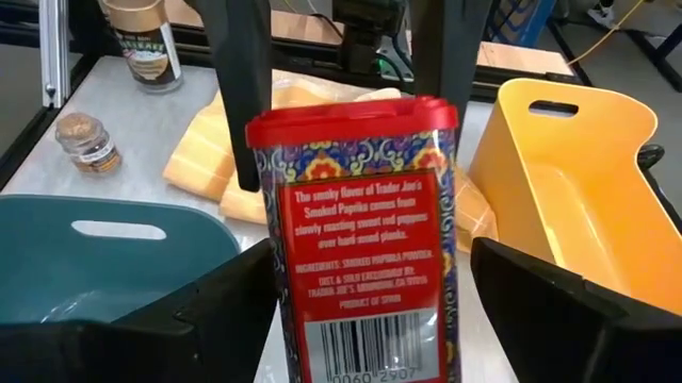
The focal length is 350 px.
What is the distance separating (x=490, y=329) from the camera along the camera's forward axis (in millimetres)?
331

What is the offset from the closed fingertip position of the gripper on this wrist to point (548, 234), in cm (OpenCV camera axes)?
(13.7, 1.2, 14.1)

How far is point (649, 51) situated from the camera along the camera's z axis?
260.6cm

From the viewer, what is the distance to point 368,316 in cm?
7.9

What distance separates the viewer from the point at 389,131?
2.76 inches

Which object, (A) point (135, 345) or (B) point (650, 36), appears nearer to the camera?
(A) point (135, 345)

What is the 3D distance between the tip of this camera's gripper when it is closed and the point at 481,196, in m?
0.283

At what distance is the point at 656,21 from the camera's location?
9.255ft

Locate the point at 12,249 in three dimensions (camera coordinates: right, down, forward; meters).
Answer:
(-0.226, 0.038, 0.230)

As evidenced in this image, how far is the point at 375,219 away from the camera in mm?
74

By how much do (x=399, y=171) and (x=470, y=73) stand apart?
43 millimetres

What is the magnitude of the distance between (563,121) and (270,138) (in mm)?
451

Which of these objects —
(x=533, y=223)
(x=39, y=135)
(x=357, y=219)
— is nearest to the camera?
(x=357, y=219)

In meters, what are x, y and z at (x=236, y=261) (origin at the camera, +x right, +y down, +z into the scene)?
(-0.028, 0.017, 0.086)

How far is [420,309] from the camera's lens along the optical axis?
80 mm

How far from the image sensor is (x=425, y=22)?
0.109m

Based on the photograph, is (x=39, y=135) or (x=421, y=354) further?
(x=39, y=135)

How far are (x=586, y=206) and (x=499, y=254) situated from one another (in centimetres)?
43.2

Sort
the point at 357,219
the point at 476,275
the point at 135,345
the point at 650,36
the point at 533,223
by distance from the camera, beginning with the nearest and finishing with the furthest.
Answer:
1. the point at 135,345
2. the point at 357,219
3. the point at 476,275
4. the point at 533,223
5. the point at 650,36

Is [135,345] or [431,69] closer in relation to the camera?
[135,345]

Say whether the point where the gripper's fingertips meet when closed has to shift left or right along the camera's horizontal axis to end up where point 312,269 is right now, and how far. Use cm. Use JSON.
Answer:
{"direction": "left", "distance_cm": 1.8}

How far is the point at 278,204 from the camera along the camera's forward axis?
0.073 meters

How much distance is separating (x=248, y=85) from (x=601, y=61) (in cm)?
315.7

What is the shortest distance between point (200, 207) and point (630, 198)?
1.547 feet

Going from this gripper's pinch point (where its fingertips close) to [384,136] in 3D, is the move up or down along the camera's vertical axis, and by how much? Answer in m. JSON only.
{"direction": "up", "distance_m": 0.030}

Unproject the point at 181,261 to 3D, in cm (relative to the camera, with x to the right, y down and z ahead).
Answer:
(-12.8, 5.3, 26.6)

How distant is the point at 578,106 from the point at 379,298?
44.3cm
